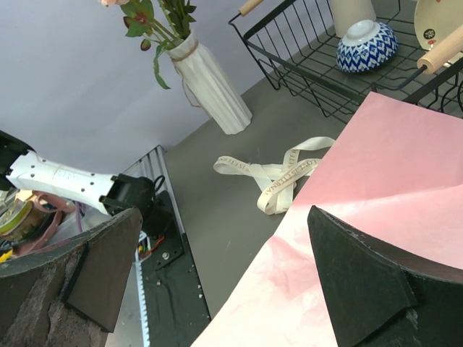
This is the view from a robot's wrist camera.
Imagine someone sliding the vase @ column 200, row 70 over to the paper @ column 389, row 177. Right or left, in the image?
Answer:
right
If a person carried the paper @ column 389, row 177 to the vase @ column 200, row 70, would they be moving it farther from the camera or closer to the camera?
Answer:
farther
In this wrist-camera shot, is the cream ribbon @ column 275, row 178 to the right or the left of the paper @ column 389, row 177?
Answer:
left
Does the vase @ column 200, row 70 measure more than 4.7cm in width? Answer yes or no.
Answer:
yes
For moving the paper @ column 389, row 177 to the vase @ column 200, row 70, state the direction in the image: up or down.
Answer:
up
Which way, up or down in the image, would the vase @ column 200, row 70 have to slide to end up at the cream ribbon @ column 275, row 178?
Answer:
down
